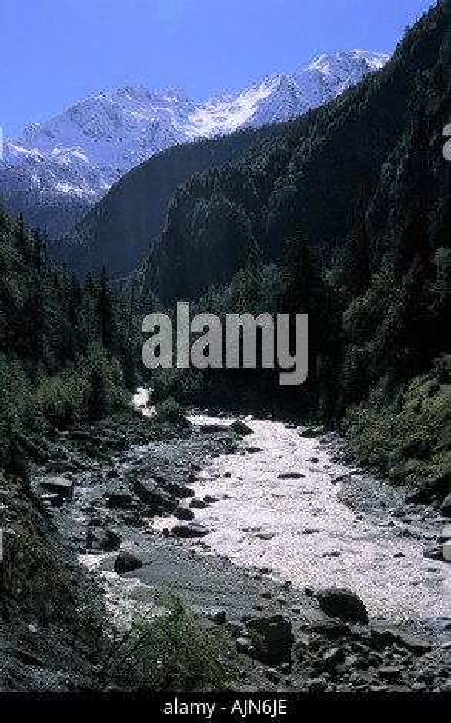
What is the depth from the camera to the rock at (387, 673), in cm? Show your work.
Opposite edges: (377, 674), (401, 674)
True span parallel to the image plane ~ 36.5 cm
Apparent span = 401 - 377 = 24 px
Focal length ~ 540 px
Depth = focal length * true span / apparent span = 540 * 36.5 / 24 = 821.2 cm
